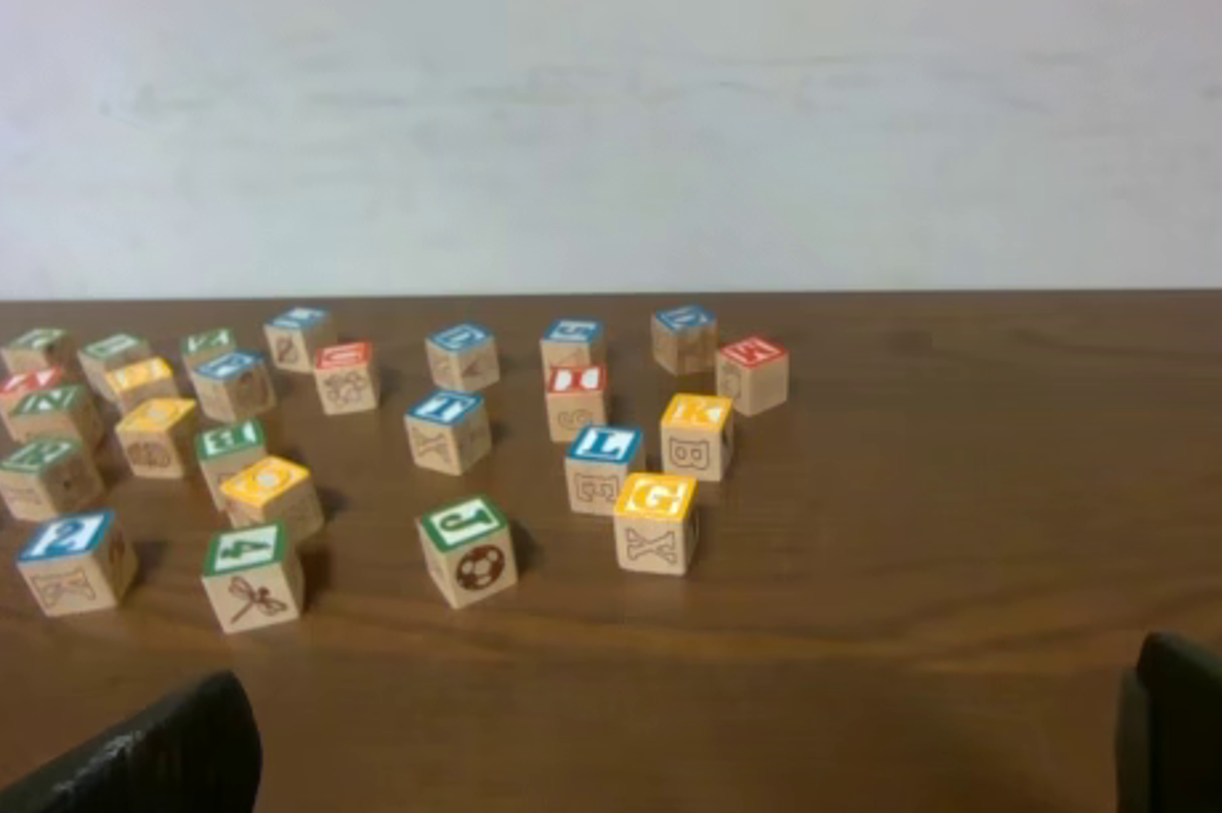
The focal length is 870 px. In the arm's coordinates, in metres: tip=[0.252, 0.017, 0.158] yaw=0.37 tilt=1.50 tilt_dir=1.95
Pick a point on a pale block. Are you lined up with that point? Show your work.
Pale block: at (460, 530)
Spot straight below the gripper: below the picture
Gap right in the picture ≈ -0.091 m
Gap up in the picture ≈ 0.214 m
Picture right, in the arm's axes = (cos(yaw), sin(yaw)) = (cos(0.37), sin(0.37)) = (0.932, 0.362)
Picture up, in the arm's axes = (-sin(yaw), cos(yaw)) = (-0.362, 0.932)
Move = gap right * picture right + gap up * picture up = -0.091 * (0.932, 0.362) + 0.214 * (-0.362, 0.932) = (-0.162, 0.167) m
Target = tip + move = (0.252, 0.017) + (-0.162, 0.167) = (0.090, 0.184) m
Distance to move = sqrt((-0.162)^2 + 0.167^2) = 0.233 m
Lined up (within 0.02 m)? 0.233 >= 0.02, so no
